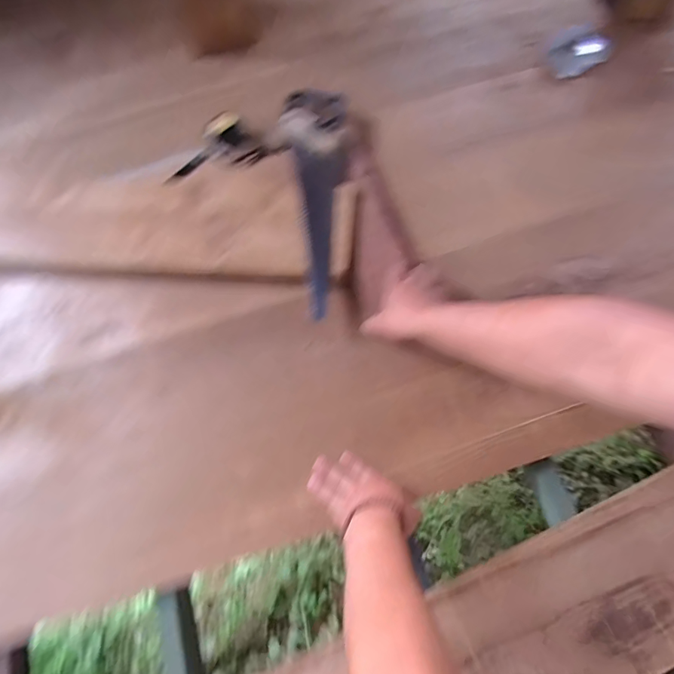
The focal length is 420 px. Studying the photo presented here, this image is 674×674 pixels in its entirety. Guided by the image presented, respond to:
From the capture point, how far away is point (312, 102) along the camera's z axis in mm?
764

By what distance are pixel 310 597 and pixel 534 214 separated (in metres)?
1.441

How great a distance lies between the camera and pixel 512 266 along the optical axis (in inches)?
26.86

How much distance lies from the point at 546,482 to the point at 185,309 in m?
0.584

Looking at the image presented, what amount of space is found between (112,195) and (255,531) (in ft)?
1.889

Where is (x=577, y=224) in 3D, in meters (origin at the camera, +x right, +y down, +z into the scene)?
(0.396, -0.186, 0.697)

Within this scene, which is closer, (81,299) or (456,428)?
(456,428)

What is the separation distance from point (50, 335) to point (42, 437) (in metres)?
0.160

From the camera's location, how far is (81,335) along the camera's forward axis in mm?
662

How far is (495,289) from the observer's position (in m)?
0.673

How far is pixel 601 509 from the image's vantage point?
54.2 cm

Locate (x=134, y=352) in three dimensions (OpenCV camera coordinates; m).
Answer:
(-0.311, 0.024, 0.650)

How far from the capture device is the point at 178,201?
0.703m

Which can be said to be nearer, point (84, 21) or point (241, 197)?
point (241, 197)

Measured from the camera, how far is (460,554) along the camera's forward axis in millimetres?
1401

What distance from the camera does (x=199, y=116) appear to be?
0.832 meters

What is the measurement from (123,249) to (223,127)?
0.931 feet

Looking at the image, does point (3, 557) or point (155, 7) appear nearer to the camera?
point (3, 557)

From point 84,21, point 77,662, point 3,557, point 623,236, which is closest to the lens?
point 3,557

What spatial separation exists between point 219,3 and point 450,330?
85.8 cm

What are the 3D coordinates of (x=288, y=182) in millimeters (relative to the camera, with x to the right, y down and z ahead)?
(-80, -254, 697)

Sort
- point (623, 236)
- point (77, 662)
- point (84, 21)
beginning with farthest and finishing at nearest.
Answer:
point (77, 662) > point (84, 21) > point (623, 236)

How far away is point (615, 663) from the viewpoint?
0.477 metres
